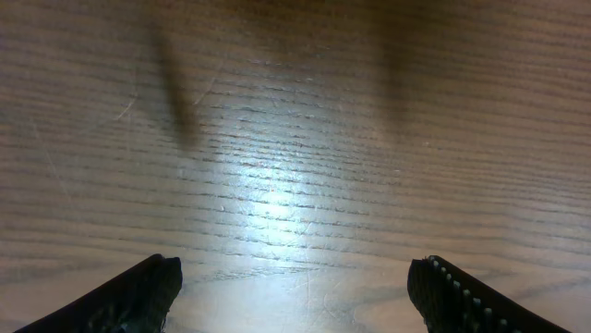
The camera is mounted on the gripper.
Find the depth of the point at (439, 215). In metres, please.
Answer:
0.150 meters
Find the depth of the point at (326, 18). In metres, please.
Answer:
0.103 meters
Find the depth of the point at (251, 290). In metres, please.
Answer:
0.164 meters
